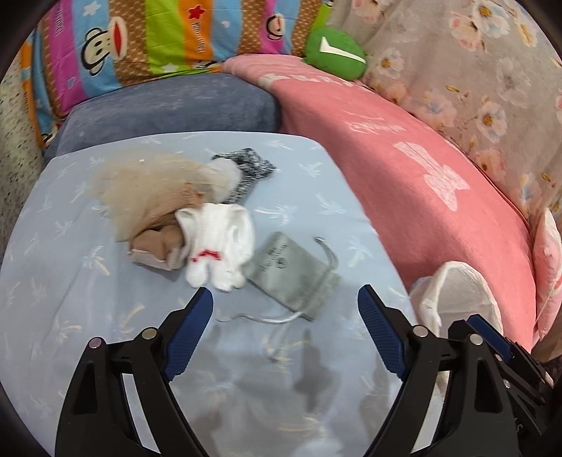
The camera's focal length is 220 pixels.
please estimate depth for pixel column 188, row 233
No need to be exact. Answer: about 0.20 m
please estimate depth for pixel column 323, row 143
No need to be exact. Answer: about 0.53 m
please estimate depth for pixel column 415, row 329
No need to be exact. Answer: about 0.07 m
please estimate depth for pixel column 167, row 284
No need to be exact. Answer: about 0.20 m
